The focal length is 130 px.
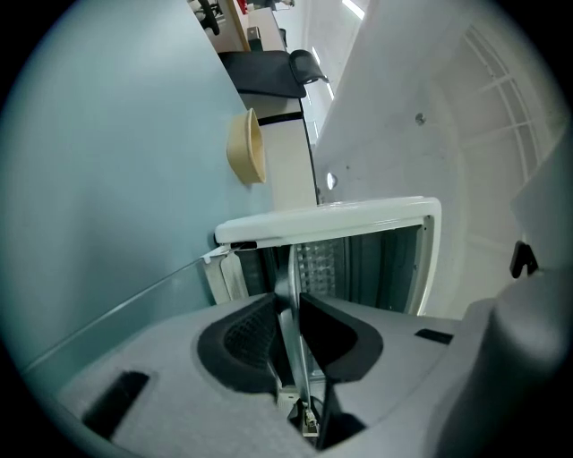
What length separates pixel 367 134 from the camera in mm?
2663

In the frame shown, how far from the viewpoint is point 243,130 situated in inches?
8.31

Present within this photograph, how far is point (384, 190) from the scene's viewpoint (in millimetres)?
3057

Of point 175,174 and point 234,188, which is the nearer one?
point 175,174

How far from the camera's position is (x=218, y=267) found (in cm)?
11.1

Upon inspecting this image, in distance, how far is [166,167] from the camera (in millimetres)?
88

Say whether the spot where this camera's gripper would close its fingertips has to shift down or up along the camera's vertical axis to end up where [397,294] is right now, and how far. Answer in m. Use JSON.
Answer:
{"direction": "down", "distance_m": 0.048}

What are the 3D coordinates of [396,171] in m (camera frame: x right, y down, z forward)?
(2.578, -1.309, 2.506)

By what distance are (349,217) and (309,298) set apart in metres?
0.077

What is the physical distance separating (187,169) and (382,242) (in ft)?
0.917

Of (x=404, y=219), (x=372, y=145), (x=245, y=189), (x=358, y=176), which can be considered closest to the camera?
(x=404, y=219)

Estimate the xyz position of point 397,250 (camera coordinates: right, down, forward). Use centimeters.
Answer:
(15.7, 3.2, 15.6)

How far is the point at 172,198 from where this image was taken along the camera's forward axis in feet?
0.312

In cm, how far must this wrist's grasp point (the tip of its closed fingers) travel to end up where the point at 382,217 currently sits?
10.6

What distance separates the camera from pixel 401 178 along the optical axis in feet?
7.987

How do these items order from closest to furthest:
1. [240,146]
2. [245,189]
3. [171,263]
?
1. [171,263]
2. [240,146]
3. [245,189]

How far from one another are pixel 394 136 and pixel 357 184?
200.3 cm

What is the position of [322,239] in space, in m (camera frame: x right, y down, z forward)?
(0.035, 0.011, 0.124)

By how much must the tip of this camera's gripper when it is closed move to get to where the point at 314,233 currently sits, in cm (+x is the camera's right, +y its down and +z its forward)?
(1.8, -4.7, 1.1)

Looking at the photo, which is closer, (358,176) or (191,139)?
(191,139)

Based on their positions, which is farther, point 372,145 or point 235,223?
point 372,145

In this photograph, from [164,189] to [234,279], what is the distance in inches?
4.10

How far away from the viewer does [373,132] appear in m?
2.500

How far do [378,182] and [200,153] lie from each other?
164.10 inches

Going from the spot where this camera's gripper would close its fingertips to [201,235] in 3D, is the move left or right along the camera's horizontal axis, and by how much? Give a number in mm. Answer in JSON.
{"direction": "left", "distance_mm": 98}

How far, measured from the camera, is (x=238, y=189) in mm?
256

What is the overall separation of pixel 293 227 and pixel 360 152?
4293 mm
